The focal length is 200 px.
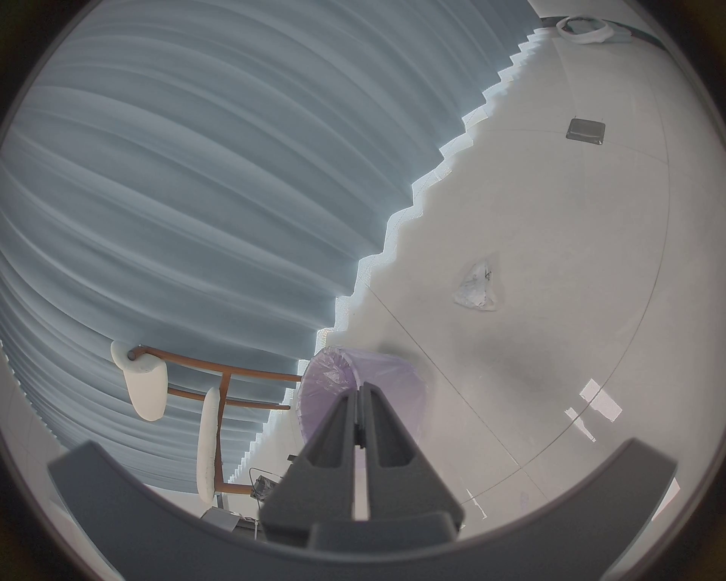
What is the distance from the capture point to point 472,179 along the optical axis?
20.83 inches

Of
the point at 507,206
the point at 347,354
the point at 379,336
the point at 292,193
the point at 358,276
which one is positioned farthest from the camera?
the point at 358,276

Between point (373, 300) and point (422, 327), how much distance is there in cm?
24.3

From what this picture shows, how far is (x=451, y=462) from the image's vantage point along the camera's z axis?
319 mm

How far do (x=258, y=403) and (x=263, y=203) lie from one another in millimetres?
942

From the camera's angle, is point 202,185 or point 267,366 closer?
point 202,185

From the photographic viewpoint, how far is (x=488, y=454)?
275 mm

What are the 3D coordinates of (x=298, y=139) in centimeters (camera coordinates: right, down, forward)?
(-19.1, -45.1, 47.9)

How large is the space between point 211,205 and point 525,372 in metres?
0.862

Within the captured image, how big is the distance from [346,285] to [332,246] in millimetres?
160

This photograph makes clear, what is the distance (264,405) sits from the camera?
82.3 cm

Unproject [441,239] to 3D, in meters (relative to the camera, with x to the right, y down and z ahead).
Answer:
(0.244, -0.157, 0.565)

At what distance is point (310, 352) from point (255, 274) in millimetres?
430

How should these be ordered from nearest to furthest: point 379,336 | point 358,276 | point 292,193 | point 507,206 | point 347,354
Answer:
point 347,354 → point 507,206 → point 292,193 → point 379,336 → point 358,276

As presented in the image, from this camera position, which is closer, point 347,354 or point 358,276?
point 347,354

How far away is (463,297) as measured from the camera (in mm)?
403

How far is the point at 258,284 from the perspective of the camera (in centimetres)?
62.8

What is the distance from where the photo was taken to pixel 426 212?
0.653 m

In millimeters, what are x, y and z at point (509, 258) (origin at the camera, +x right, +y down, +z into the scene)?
(344, -74, 387)

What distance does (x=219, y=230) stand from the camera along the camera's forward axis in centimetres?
47.2

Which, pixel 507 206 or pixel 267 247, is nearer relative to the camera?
pixel 507 206

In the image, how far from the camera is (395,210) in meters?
0.745

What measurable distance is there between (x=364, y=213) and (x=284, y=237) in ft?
0.938
